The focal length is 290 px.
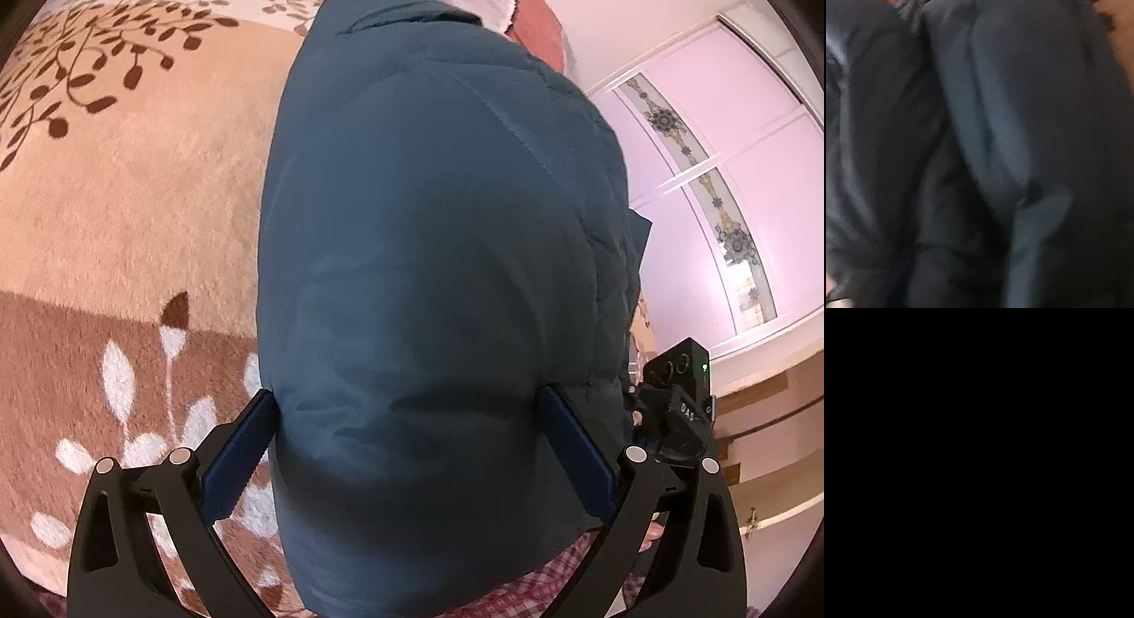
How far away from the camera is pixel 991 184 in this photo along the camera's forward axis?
8.2 centimetres

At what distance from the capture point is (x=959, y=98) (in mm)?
89

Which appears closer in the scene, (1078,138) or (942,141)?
(1078,138)

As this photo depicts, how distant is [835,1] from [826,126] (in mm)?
60

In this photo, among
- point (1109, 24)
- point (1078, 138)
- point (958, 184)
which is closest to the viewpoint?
point (1078, 138)

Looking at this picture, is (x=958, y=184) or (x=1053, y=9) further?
(x=958, y=184)

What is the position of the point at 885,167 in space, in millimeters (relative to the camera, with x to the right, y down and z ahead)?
(-37, 5, 106)

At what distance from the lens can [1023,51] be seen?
75 millimetres

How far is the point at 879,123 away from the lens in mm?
107

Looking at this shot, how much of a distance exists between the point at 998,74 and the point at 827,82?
9.5 centimetres

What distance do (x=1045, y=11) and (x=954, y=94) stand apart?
0.127 ft

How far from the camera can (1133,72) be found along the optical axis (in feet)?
0.370

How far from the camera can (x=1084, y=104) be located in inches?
2.83

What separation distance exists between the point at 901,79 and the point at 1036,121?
0.215 feet

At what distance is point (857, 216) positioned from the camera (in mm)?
107

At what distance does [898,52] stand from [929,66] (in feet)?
0.049

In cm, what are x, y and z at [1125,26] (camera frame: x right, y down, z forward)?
(7.0, -6.6, 12.0)

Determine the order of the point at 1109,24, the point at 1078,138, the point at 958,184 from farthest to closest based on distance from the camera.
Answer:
the point at 1109,24 > the point at 958,184 > the point at 1078,138

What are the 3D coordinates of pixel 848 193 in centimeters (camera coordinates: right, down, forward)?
(-5.4, 1.5, 10.8)

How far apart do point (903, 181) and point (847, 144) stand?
2.7cm

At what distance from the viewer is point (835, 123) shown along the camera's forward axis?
0.122 m

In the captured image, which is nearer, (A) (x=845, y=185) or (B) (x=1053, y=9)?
(B) (x=1053, y=9)

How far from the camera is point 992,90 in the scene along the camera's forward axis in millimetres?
76
